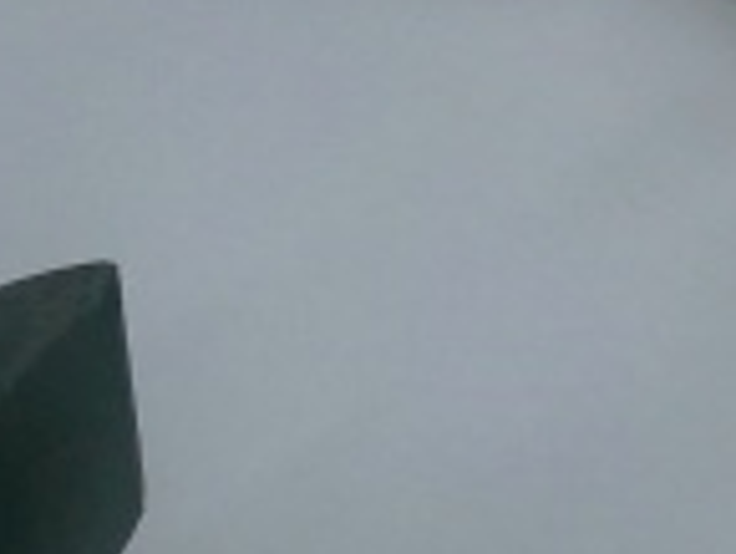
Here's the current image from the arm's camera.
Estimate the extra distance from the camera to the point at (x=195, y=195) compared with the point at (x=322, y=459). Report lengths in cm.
6 centimetres
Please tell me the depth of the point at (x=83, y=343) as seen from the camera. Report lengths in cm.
9 centimetres
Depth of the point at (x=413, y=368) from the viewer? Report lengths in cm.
24 centimetres
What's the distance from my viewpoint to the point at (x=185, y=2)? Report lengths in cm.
35 centimetres
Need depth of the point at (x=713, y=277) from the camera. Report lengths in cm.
26 centimetres
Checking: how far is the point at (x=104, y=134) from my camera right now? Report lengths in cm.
30 centimetres
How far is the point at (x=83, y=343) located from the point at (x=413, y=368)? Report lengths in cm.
15 centimetres
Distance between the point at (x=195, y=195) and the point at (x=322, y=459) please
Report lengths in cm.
9 centimetres
